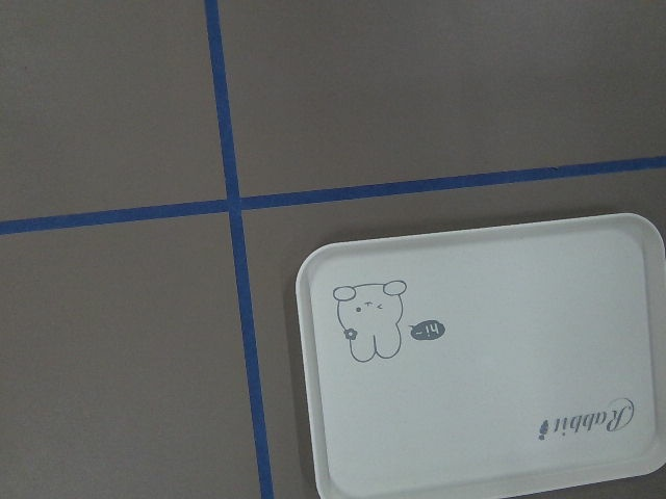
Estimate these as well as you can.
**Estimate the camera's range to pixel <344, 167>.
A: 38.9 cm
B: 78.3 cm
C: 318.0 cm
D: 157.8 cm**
A: 38.9 cm

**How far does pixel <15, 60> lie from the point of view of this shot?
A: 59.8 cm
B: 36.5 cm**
B: 36.5 cm

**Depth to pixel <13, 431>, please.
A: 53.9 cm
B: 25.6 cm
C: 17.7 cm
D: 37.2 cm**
D: 37.2 cm

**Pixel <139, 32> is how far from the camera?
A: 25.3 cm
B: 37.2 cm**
B: 37.2 cm

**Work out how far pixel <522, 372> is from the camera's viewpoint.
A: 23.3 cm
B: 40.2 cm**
B: 40.2 cm

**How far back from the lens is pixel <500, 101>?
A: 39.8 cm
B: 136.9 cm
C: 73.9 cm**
A: 39.8 cm

